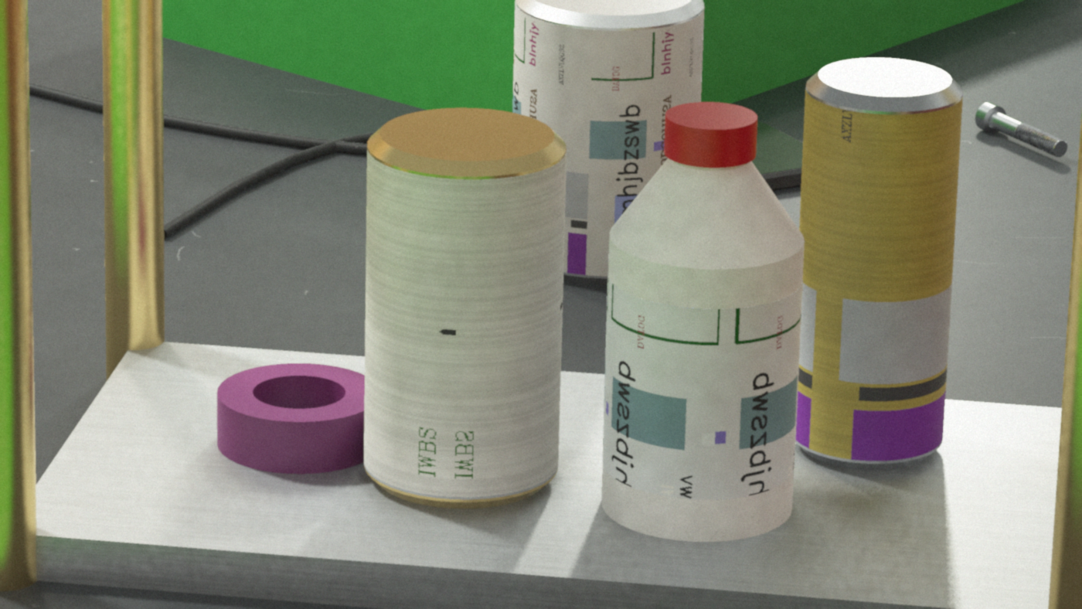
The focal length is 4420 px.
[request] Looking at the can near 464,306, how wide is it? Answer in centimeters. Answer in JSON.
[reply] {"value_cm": 7}
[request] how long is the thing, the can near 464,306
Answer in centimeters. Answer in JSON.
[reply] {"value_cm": 13}
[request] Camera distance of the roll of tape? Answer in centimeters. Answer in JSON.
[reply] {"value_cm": 150}
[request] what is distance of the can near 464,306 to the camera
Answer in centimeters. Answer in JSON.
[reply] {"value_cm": 145}
